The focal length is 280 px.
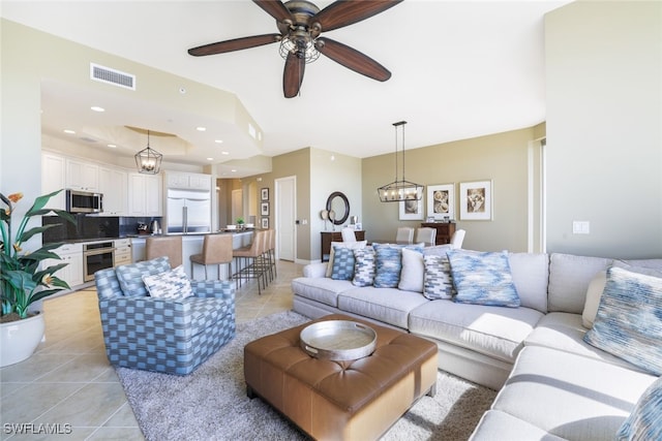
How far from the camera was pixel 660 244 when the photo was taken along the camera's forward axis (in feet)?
6.71

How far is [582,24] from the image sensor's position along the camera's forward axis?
2.28 meters

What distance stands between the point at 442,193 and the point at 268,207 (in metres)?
4.59

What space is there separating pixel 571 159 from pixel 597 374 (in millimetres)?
1830

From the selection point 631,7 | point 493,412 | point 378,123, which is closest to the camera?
point 493,412

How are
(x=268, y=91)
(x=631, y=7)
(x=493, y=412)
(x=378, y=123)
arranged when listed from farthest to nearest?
(x=378, y=123)
(x=268, y=91)
(x=631, y=7)
(x=493, y=412)

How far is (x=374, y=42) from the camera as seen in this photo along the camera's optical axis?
2691mm

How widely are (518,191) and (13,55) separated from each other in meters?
7.20

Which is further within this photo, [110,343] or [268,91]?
[268,91]

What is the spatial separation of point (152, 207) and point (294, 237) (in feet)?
10.8

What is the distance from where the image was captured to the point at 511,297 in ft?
7.30

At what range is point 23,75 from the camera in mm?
2494

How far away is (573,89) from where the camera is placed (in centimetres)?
233

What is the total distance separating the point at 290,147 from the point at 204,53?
4561 millimetres

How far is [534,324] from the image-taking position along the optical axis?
1.93 metres

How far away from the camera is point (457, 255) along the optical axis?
2484mm

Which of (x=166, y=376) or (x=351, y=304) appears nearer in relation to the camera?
(x=166, y=376)

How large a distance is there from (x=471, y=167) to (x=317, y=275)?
14.8ft

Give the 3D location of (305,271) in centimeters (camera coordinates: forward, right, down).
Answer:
(353, -32, 65)

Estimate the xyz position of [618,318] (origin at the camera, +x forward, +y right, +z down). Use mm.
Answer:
(1479, 1536, 526)

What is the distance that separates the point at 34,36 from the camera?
2531 millimetres

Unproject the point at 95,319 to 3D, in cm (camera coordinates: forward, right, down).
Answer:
(330, -281, 119)

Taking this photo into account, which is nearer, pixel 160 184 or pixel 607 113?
pixel 607 113
